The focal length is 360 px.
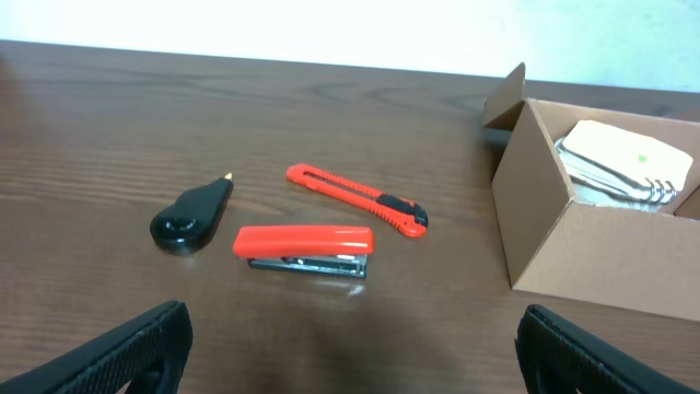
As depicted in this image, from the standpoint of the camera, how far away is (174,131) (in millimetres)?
409

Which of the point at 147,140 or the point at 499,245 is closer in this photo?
the point at 499,245

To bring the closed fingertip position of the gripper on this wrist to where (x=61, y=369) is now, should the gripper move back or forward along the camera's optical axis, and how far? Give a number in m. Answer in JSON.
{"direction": "back", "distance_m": 0.036}

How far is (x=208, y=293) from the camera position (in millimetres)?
259

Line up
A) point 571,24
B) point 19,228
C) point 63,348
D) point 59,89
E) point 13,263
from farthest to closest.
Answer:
point 571,24, point 59,89, point 19,228, point 13,263, point 63,348

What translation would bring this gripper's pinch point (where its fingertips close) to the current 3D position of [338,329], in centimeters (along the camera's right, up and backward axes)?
(-0.9, -5.8, -15.0)

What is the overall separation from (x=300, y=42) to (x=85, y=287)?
0.457 metres

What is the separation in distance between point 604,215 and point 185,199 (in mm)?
312

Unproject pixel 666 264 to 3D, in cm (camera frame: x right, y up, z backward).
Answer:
(20.8, -4.4, -23.4)

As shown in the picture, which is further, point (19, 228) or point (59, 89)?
point (59, 89)

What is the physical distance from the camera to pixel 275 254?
10.23 inches

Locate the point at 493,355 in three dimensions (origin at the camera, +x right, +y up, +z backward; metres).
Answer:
(0.096, -0.107, -0.240)

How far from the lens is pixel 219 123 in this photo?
430 millimetres

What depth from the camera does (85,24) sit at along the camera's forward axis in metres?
0.552

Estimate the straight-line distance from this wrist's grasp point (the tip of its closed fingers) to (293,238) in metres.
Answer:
0.168

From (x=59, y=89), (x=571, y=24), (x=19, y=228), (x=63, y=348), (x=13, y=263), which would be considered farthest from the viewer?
(x=571, y=24)

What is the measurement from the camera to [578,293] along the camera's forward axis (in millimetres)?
270

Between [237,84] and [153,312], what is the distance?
1.567 ft

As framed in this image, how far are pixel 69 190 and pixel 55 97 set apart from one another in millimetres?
204

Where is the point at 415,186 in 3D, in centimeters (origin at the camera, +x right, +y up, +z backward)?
(6.3, 1.2, -36.6)

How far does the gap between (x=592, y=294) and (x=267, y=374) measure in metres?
0.243

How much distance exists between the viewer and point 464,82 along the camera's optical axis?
1.869ft

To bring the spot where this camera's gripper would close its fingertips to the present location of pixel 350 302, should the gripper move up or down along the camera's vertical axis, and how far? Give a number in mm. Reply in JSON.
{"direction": "down", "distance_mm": 43}

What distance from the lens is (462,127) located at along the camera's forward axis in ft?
1.518

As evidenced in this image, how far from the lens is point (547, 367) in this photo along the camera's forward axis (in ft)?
0.270

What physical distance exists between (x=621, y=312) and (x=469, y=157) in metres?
0.210

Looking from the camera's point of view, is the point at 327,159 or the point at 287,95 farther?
the point at 287,95
